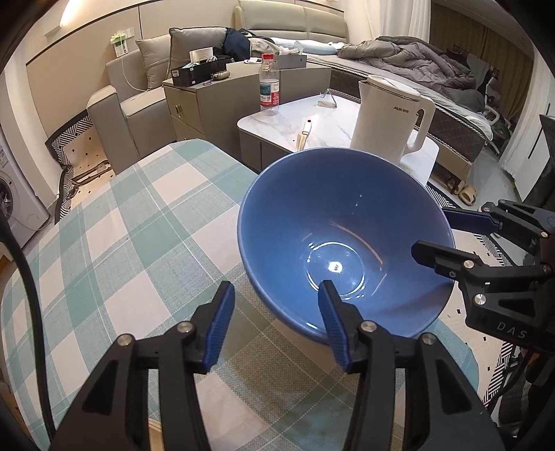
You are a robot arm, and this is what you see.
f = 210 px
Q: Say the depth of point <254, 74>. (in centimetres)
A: 61.5cm.
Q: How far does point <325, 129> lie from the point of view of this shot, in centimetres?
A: 60.4cm.
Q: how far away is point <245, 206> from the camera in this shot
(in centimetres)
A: 14.3cm.
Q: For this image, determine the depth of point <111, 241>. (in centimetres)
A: 24.2cm.
